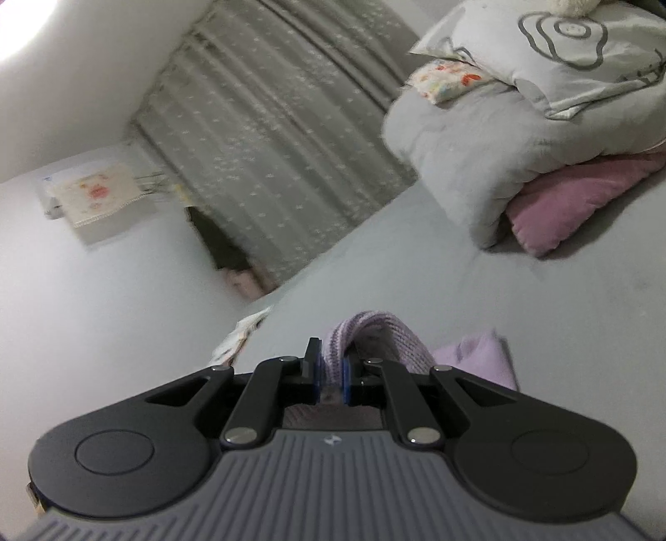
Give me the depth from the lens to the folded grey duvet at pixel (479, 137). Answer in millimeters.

About 361 mm from the camera.

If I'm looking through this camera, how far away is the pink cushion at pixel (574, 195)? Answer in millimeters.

Around 275 mm.

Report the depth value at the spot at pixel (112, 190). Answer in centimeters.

It's roughly 208.1 cm from the lens.

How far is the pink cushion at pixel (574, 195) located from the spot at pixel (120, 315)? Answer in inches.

It comes to 92.4 in.

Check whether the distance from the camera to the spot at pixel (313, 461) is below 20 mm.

no

